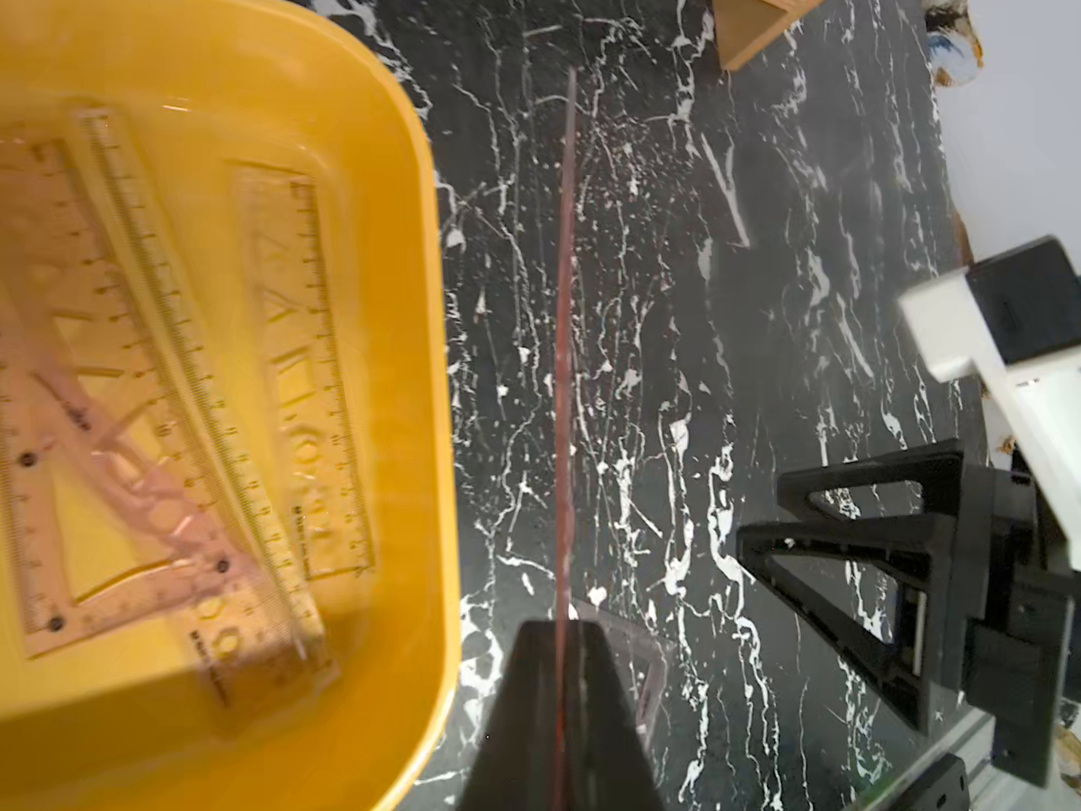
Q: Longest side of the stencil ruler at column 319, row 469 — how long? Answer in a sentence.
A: It's about 15.6 centimeters long.
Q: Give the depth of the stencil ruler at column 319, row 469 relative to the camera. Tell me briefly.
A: Depth: 22.3 centimeters.
